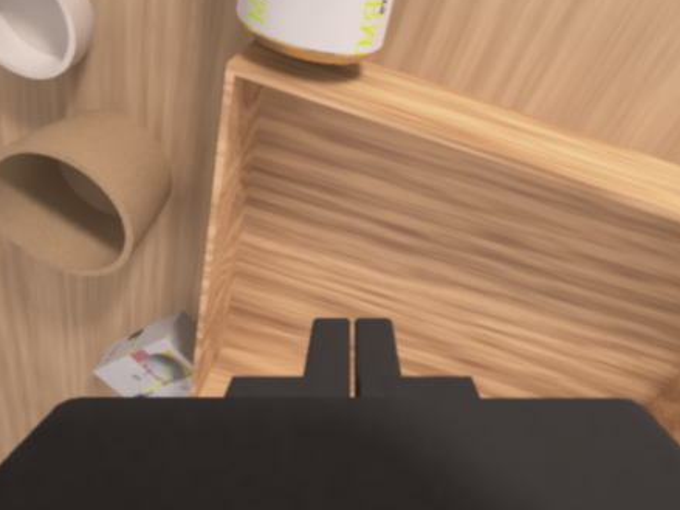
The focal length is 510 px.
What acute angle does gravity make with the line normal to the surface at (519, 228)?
0 deg.
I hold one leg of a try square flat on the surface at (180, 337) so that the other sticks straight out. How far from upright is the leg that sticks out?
90 deg.
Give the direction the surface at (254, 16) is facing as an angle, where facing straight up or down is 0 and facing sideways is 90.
35 deg.
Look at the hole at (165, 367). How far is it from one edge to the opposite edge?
1.0 inches.
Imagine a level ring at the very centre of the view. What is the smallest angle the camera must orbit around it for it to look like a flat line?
52 deg.
